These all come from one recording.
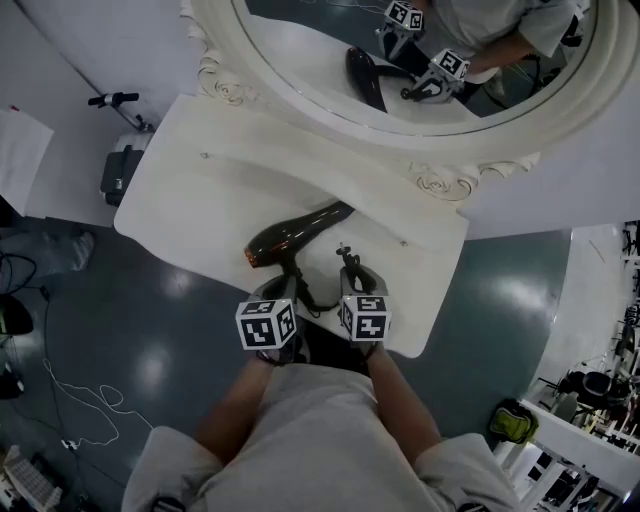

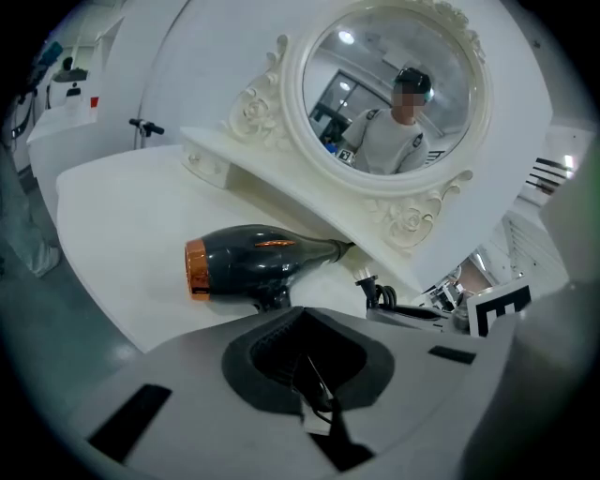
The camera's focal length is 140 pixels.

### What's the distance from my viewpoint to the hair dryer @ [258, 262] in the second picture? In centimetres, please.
Roughly 13.0cm

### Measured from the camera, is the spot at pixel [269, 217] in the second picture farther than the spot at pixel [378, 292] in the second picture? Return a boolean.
True

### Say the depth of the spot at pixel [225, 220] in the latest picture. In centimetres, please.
Roughly 25.1cm

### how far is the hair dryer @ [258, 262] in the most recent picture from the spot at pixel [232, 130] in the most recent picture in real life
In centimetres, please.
Roughly 40.1cm

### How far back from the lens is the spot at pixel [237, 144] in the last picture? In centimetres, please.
Roughly 31.9cm

